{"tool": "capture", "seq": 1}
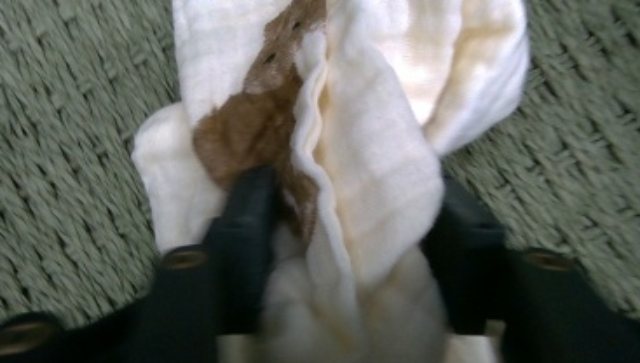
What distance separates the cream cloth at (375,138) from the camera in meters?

0.087 metres

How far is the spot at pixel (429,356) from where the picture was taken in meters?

0.075 metres

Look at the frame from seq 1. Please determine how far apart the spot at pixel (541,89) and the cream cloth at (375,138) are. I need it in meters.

0.074 metres

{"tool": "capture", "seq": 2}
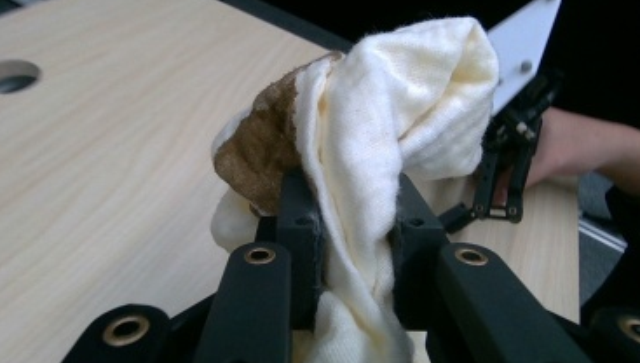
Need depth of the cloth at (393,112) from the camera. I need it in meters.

0.092 metres

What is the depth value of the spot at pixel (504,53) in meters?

0.251 metres

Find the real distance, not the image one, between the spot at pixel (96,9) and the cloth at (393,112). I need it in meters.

0.457 metres

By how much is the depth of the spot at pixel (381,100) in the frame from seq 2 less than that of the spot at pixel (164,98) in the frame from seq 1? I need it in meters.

0.038 metres

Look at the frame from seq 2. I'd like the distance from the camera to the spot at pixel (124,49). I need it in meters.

0.381 metres

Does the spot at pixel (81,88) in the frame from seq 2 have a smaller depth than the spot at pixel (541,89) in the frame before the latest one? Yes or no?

no

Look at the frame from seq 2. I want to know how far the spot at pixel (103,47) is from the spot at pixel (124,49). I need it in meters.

0.020 metres

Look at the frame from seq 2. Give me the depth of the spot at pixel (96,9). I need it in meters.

0.414 metres

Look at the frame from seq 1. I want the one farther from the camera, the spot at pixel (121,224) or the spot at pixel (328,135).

the spot at pixel (121,224)

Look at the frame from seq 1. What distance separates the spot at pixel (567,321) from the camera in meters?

0.054 metres

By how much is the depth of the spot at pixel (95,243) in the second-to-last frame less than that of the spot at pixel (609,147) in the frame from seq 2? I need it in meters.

0.203 metres

